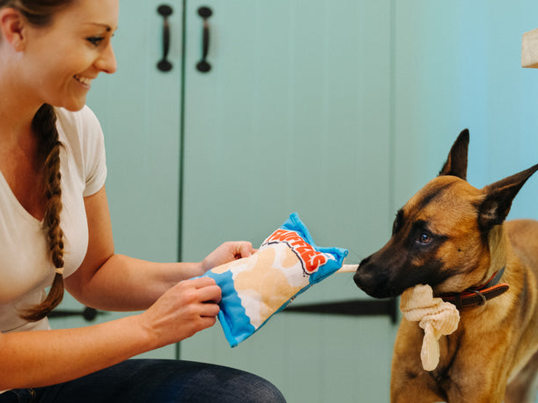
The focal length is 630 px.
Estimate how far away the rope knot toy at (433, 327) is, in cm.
126.4
